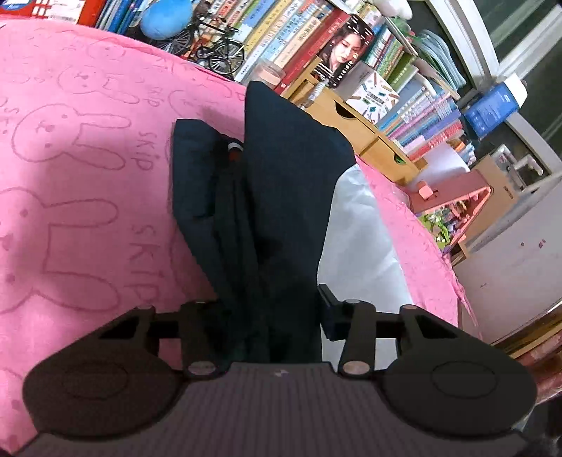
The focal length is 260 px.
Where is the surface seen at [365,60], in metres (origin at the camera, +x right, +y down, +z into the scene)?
(0.187, -0.364, 0.468)

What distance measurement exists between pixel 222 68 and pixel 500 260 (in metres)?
0.88

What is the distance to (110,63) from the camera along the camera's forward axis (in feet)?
0.70

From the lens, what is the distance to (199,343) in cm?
7.1

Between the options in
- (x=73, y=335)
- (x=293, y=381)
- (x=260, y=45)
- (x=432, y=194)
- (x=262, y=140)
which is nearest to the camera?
(x=293, y=381)

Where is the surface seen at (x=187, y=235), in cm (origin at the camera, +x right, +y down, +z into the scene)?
(-5.9, 0.5, 16.0)

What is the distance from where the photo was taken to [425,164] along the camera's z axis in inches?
26.89

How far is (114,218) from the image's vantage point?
0.452 ft

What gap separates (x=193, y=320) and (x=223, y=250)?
7.3 cm

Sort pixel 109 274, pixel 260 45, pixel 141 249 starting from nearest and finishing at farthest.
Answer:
1. pixel 109 274
2. pixel 141 249
3. pixel 260 45

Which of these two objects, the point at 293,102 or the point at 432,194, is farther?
the point at 432,194

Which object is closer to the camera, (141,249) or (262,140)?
(141,249)

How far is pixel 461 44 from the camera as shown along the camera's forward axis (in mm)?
518

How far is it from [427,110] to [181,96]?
591 mm

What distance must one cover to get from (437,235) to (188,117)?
2.179 feet

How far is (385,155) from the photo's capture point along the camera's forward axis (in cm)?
61.0

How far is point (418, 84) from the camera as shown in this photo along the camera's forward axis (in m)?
0.49

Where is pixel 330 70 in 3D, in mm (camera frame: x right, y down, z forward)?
(98, -303, 437)

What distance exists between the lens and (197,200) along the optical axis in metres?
0.18

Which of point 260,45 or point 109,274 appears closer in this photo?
point 109,274

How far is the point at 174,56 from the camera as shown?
299 millimetres

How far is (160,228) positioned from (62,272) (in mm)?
71

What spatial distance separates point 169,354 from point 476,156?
3.061ft
